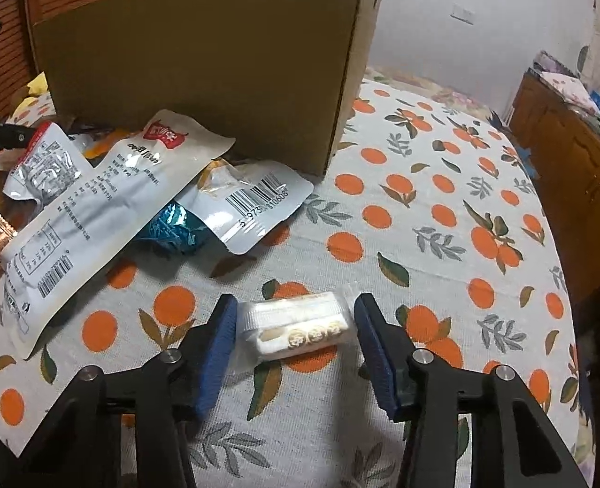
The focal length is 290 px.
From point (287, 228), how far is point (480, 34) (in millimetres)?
2197

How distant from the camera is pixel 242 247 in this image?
0.127 m

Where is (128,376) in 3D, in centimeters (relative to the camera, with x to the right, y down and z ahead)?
(-5.0, 4.0, 6.7)

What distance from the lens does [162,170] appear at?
0.443 feet

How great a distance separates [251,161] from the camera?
0.196 meters

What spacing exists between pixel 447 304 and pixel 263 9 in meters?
0.184

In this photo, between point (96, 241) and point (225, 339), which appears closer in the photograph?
point (225, 339)

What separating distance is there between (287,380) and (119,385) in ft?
0.227

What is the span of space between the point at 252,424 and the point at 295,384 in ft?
0.083

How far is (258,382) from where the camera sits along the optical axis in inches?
4.36

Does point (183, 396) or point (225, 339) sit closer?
point (183, 396)

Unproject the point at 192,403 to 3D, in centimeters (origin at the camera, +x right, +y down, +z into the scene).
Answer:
(-2.7, 4.1, 6.2)

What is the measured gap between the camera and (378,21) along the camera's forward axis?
58.35 inches

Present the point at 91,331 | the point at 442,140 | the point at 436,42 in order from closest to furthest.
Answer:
the point at 91,331
the point at 442,140
the point at 436,42

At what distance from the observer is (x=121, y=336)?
0.369ft

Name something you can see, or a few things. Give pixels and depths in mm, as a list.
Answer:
- long white pouch (115, 207): 122 mm
- small white wafer packet (297, 329): 115 mm

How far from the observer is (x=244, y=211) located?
0.134 meters

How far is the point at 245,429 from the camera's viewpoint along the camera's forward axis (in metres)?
0.098
